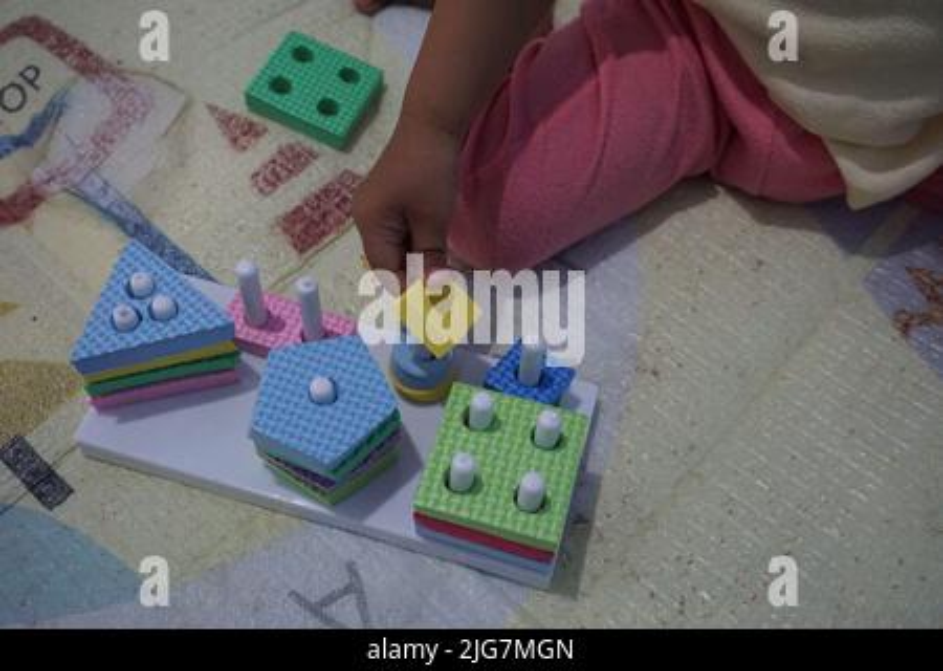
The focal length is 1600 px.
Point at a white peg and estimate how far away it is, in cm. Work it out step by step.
Location: (252, 294)
Edge pixels: (244, 258), (258, 326)
Span in the image = √((258 - 244)² + (326 - 258)²) = 69 px
Actual span ≈ 3.0 cm
Distance from the camera = focal length × actual span / span in the image = 1600 × 3.0 / 69 = 69.6 cm
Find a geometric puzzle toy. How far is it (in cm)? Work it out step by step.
Location: (260, 485)
Edge pixels: (84, 422), (587, 502)
Span in the image = √((587 - 84)² + (502 - 422)²) = 509 px
Actual span ≈ 22.2 cm
Distance from the camera = focal length × actual span / span in the image = 1600 × 22.2 / 509 = 69.8 cm
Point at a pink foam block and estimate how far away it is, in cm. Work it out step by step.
Location: (166, 388)
Edge pixels: (91, 403), (237, 374)
Span in the image = √((237 - 91)² + (403 - 374)²) = 149 px
Actual span ≈ 6.5 cm
Distance from the camera = focal length × actual span / span in the image = 1600 × 6.5 / 149 = 69.8 cm
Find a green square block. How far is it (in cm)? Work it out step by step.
Location: (503, 470)
Edge pixels: (428, 460), (575, 481)
Span in the image = √((575 - 428)² + (481 - 460)²) = 148 px
Actual span ≈ 6.1 cm
Distance from the camera = focal length × actual span / span in the image = 1600 × 6.1 / 148 = 65.9 cm
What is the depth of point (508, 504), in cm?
65.1
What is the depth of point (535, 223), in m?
0.74
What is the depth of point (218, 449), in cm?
69.9
